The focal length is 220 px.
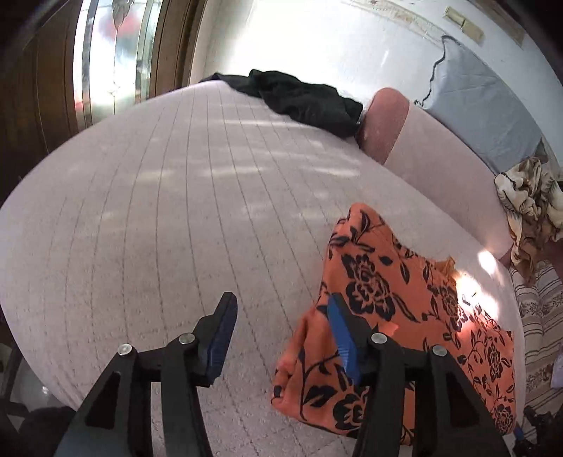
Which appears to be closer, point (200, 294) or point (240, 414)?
point (240, 414)

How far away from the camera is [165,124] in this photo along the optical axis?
1.078ft

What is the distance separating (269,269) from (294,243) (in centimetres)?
4.8

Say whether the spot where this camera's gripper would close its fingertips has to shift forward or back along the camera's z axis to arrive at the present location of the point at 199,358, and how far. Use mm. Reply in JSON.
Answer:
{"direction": "back", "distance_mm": 63}

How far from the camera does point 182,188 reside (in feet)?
0.788

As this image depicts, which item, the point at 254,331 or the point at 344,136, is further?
the point at 344,136

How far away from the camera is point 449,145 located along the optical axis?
1.492ft

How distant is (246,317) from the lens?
17.1 cm

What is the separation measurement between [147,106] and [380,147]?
62.3cm

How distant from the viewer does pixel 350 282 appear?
199 millimetres

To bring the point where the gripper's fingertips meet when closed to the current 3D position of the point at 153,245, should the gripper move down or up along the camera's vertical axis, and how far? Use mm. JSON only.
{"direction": "up", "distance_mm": 30}

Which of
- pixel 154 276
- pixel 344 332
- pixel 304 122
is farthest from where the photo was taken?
pixel 304 122

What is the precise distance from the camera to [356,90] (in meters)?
0.669

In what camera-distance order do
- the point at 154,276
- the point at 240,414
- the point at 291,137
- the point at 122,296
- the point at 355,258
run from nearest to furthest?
1. the point at 240,414
2. the point at 122,296
3. the point at 154,276
4. the point at 355,258
5. the point at 291,137

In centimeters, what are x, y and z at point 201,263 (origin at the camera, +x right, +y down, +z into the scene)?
(-7.2, 2.0, 18.8)

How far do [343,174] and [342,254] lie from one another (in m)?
0.231

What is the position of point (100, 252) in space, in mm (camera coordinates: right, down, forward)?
(-174, 11, 154)

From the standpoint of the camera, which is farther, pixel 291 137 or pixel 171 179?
pixel 291 137

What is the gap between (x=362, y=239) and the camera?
240 mm

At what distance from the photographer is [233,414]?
11.8 centimetres

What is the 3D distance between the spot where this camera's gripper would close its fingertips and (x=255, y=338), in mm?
58

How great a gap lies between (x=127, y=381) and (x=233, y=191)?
24.2 cm

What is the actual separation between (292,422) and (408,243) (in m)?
0.317

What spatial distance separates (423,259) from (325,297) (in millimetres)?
199

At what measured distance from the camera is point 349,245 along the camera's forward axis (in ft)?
0.756

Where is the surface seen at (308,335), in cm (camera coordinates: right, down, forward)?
(2.0, 7.0, 14.7)

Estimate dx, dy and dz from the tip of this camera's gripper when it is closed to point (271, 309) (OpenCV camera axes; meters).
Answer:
(-0.008, 0.025, 0.053)
